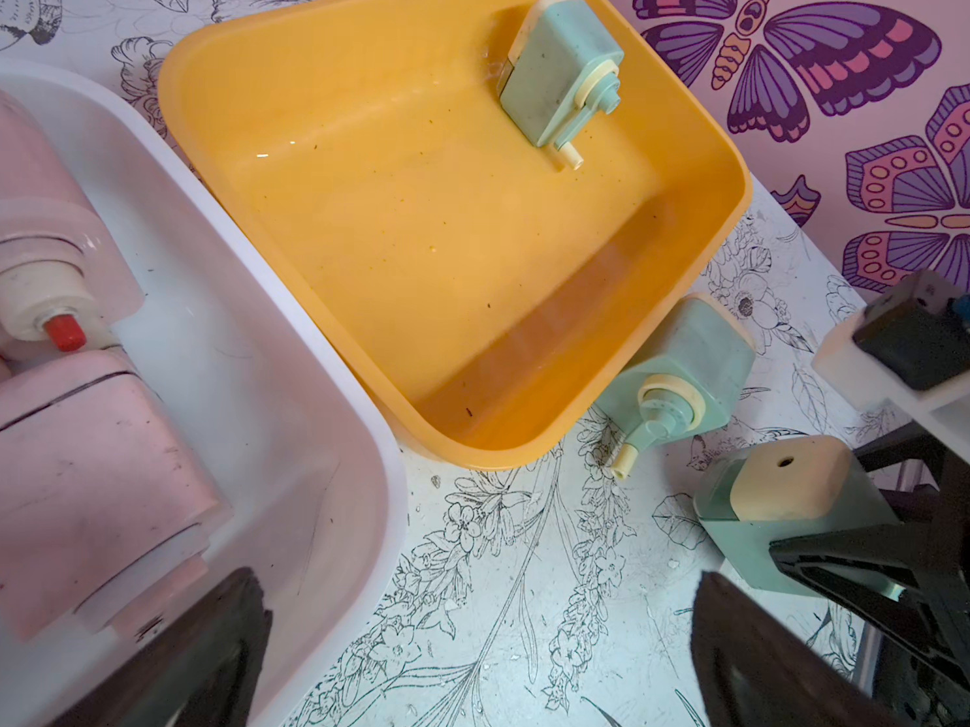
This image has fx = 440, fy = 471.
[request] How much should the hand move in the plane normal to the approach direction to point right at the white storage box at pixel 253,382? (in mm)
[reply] left by 114, then down by 28
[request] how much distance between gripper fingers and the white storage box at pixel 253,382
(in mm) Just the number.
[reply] 174
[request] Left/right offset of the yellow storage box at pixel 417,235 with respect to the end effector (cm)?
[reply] left by 4
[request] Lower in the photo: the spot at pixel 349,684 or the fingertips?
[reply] the spot at pixel 349,684
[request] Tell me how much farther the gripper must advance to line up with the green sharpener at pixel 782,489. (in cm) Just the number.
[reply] 12
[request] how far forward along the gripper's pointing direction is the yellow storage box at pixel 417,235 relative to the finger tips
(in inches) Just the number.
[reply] 9
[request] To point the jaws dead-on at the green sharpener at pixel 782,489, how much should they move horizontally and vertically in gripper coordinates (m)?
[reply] right by 0.16, then down by 0.08
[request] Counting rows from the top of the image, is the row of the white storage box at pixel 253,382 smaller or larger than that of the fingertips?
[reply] smaller
